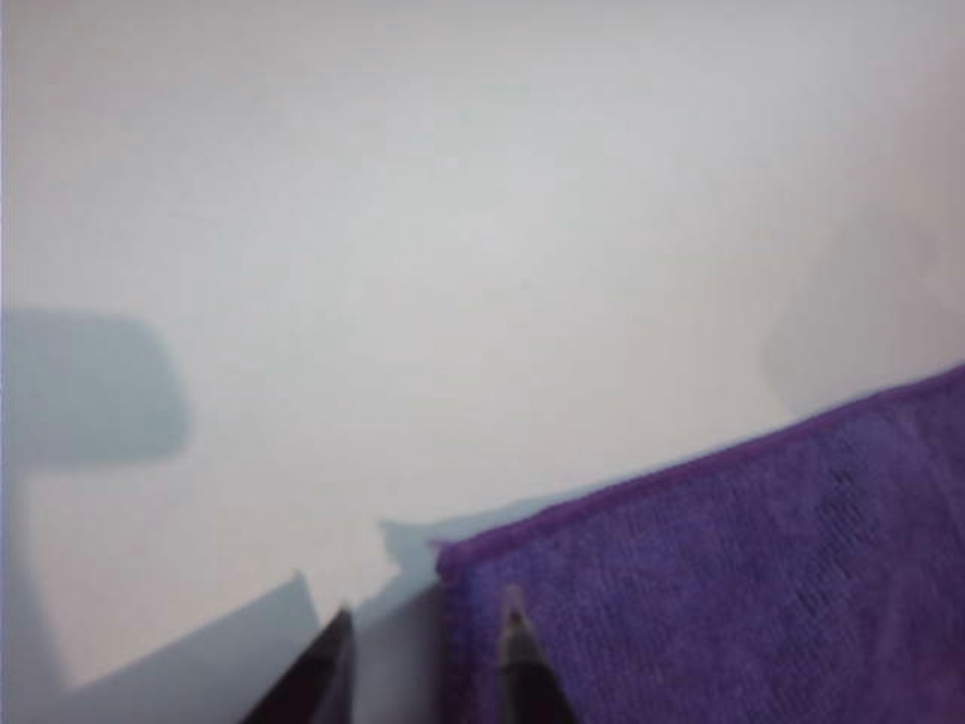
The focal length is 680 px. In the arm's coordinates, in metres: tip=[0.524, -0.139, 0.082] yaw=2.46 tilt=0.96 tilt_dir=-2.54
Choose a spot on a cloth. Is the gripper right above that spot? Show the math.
Cloth: pixel (772, 579)
Going straight down, the gripper lands at: (377, 640)
Gap right in the image: about 0.093 m
Gap up in the image: about 0.016 m
Image right, in the arm's axes = (cos(yaw), sin(yaw)) = (cos(2.46), sin(2.46)) = (-0.777, 0.630)
Image up, in the arm's axes = (-sin(yaw), cos(yaw)) = (-0.630, -0.777)
Move = gap right * image right + gap up * image up = 0.093 * (-0.777, 0.630) + 0.016 * (-0.630, -0.777) = (-0.082, 0.046) m
New position = tip + move = (0.524, -0.139) + (-0.082, 0.046) = (0.442, -0.093) m
Distance to move = sqrt((-0.082)^2 + 0.046^2) = 0.094 m
Lined up (within 0.02 m)? 0.094 >= 0.02, so no
